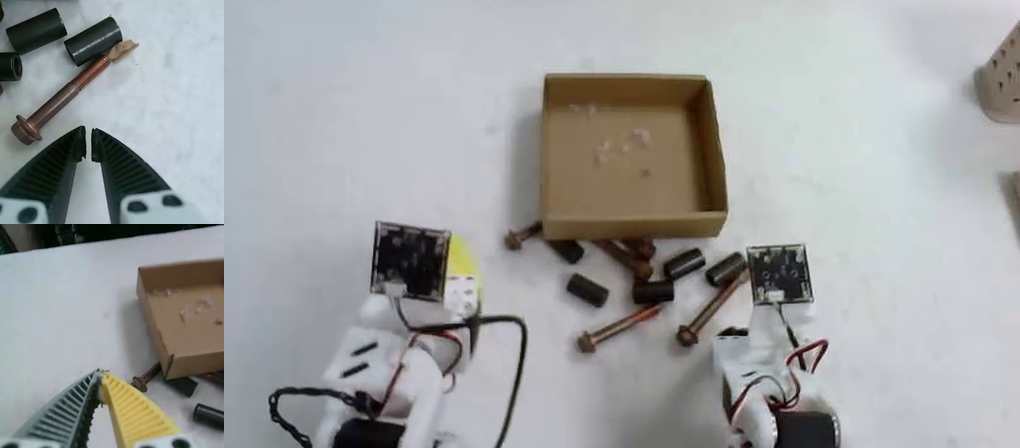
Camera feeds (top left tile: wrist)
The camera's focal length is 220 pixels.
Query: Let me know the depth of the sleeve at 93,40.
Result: about 13.6 cm
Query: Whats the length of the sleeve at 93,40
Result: about 3.6 cm
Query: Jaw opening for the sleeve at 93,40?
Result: about 1.8 cm
